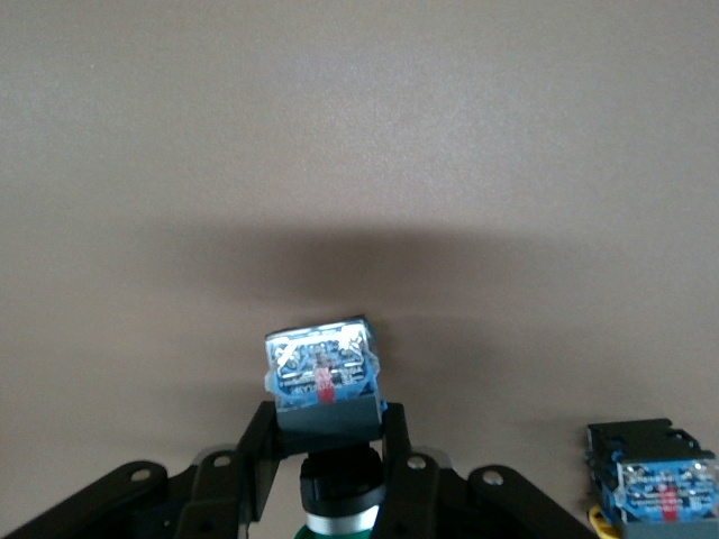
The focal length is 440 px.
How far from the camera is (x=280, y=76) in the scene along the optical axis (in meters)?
0.17

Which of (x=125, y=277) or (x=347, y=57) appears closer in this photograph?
(x=347, y=57)

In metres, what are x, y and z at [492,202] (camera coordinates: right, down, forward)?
(0.051, -0.027, 0.171)

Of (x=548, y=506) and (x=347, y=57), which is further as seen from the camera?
(x=347, y=57)

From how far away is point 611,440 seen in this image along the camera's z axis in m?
0.17

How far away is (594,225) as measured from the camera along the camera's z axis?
168 mm

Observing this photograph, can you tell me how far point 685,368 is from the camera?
0.568ft

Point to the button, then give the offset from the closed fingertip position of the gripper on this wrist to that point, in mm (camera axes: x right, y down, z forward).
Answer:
(324, 387), offset (-2, -21, -19)

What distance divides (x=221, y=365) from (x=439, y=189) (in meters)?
0.12

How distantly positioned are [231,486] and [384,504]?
1.54 inches

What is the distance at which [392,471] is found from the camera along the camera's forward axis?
11.6cm

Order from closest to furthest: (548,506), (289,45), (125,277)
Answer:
(548,506) → (289,45) → (125,277)

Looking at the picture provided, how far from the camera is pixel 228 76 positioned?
0.568 feet

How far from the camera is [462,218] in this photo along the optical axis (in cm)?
17.3

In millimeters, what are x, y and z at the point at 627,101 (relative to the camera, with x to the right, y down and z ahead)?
(99, -63, 160)

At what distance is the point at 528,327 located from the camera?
17.7 centimetres

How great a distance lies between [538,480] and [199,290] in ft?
0.55

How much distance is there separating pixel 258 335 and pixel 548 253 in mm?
125
